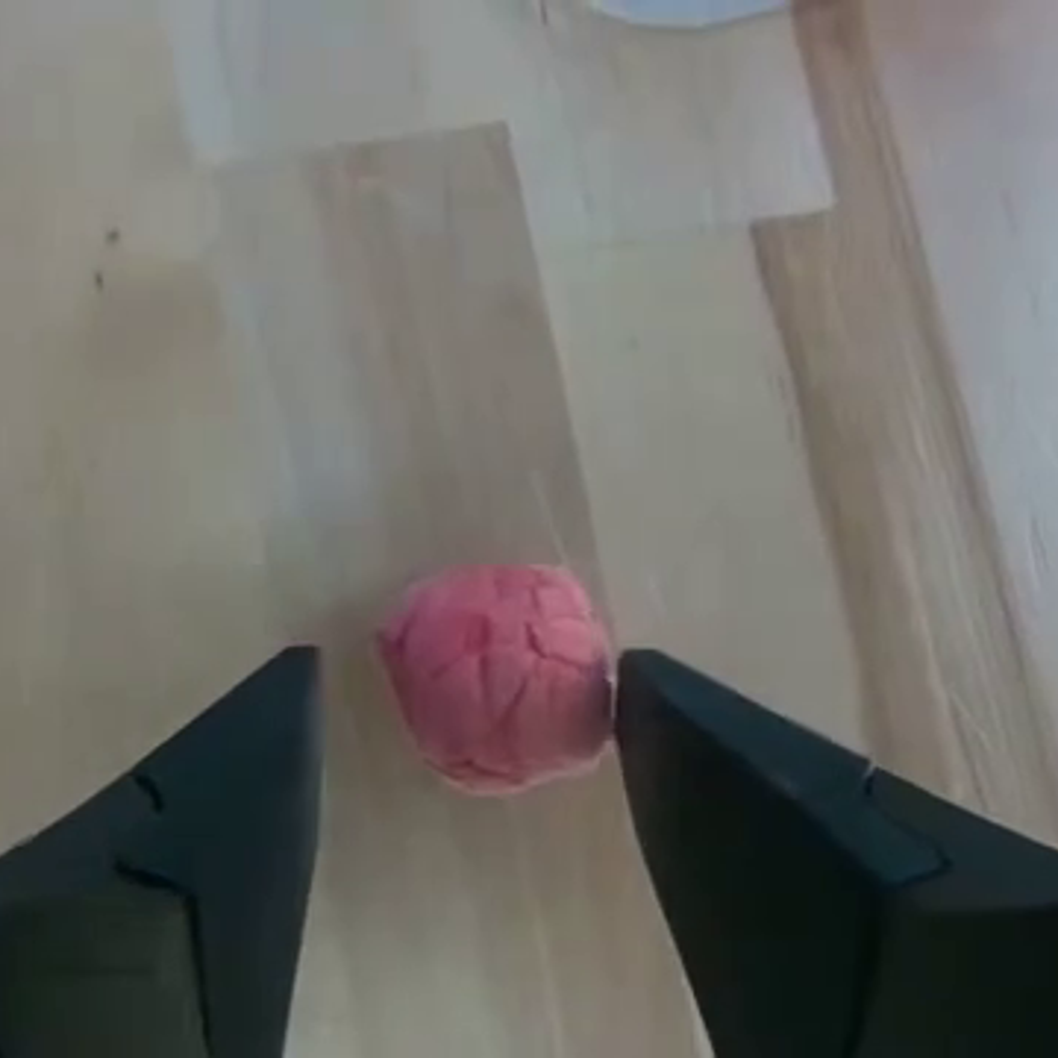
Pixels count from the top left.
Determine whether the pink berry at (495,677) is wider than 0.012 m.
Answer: Yes.
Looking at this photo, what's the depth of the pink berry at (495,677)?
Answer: About 113 mm.
